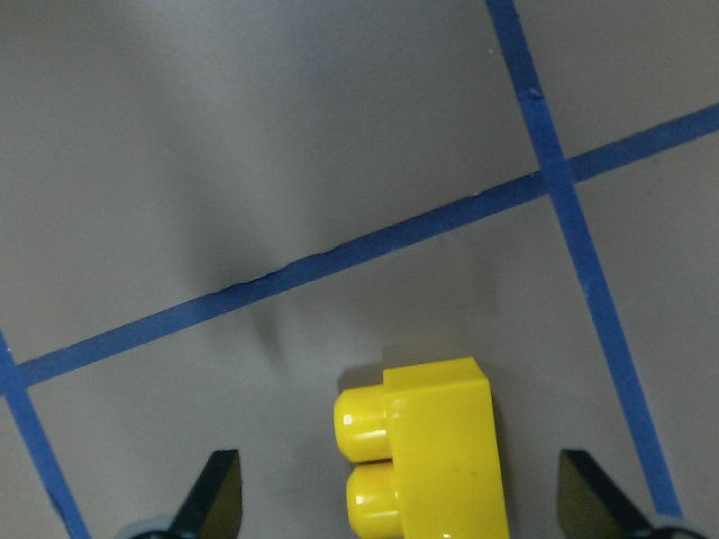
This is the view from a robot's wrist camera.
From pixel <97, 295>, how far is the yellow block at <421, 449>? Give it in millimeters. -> 143
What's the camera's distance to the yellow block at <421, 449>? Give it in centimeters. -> 18.8
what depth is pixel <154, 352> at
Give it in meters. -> 0.214
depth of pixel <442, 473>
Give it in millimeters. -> 189
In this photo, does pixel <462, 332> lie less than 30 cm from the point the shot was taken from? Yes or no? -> Yes
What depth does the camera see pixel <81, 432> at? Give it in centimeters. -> 21.8
